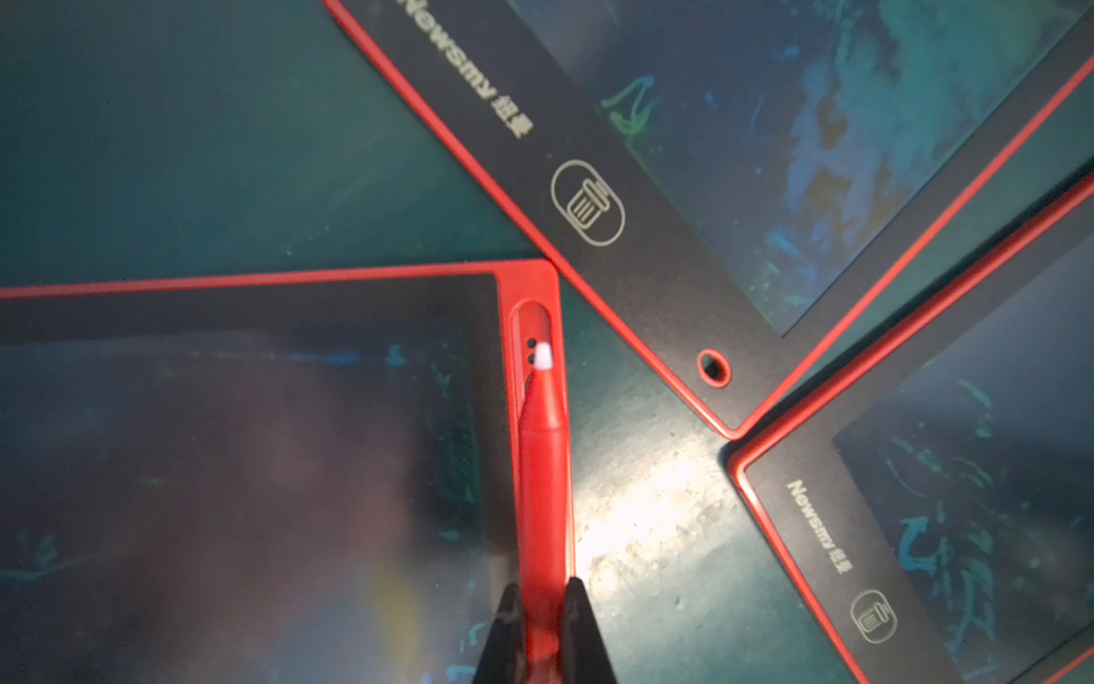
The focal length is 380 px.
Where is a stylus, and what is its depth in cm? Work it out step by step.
Pixel: (545, 438)
Endpoints: (518, 513), (565, 513)
Size in pixels = 565 - 518 = 47 px
Actual size ≈ 1.0 cm
Depth = focal length × actual size / size in pixels = 380 × 1.0 / 47 = 8.1 cm
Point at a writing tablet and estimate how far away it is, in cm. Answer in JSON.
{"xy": [723, 155], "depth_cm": 9.5}
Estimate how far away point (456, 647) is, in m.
0.12
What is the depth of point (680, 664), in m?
0.12
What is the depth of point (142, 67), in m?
0.08
